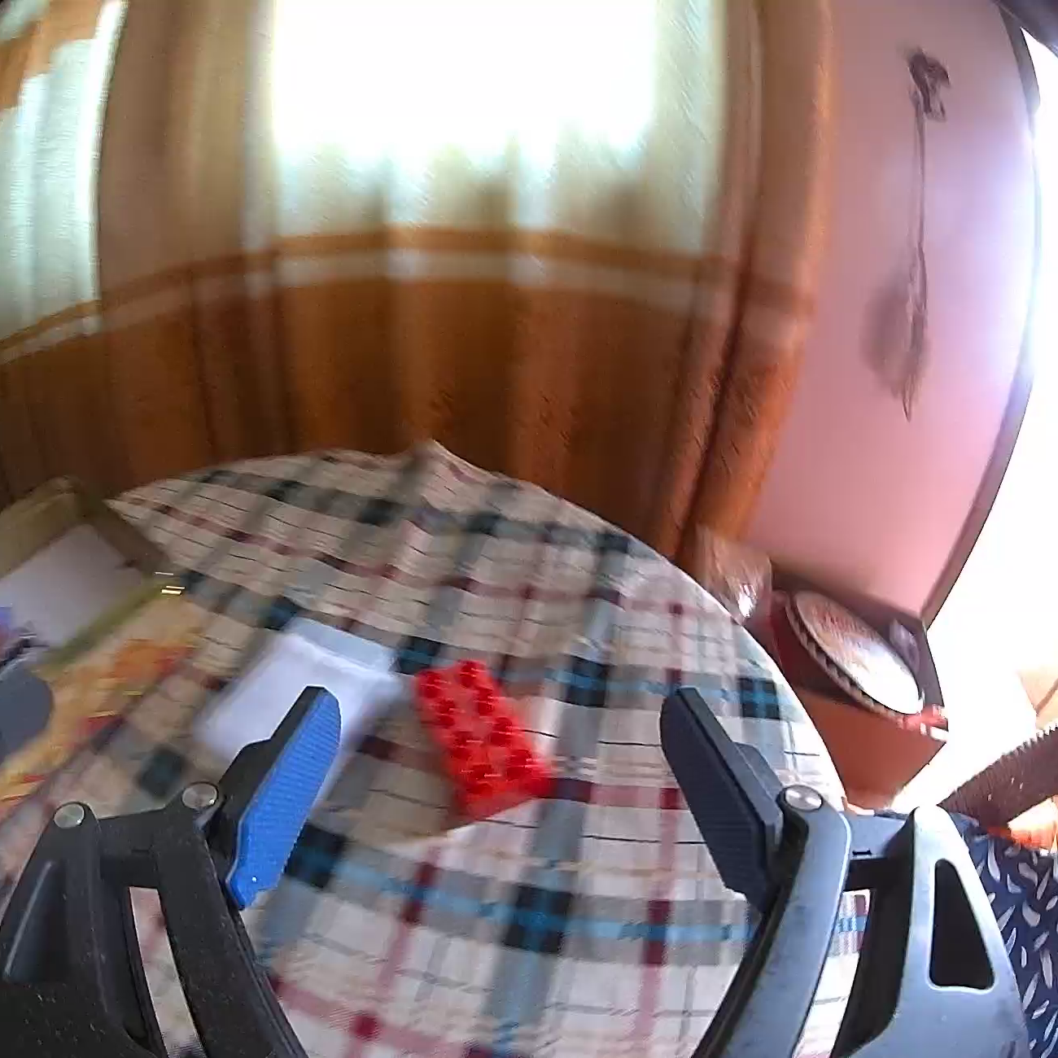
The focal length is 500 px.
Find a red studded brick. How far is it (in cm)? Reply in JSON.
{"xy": [482, 749], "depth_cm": 17.2}
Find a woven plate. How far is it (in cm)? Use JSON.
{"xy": [854, 649], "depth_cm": 54.2}
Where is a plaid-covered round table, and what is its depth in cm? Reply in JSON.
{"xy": [572, 895], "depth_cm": 14.0}
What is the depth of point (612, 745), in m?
0.190
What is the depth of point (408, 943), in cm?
12.6
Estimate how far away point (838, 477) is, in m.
0.604
